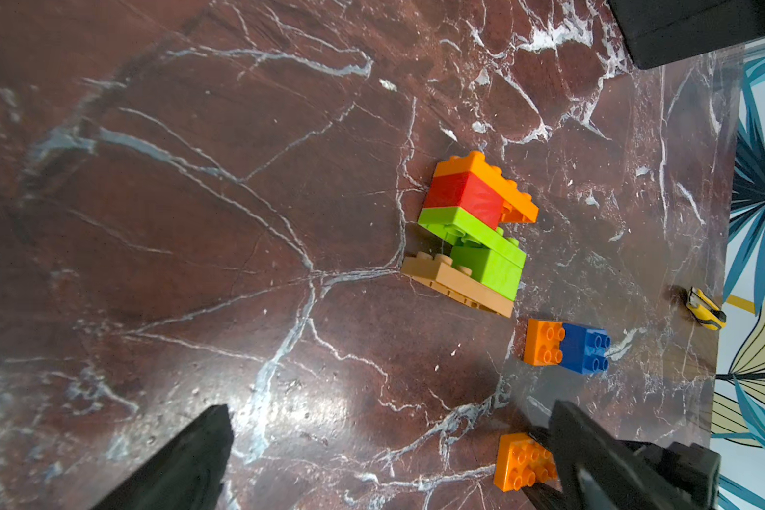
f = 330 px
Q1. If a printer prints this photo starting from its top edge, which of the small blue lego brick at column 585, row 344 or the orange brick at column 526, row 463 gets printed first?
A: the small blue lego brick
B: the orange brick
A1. A

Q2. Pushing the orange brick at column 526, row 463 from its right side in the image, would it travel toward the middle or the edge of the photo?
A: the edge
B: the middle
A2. B

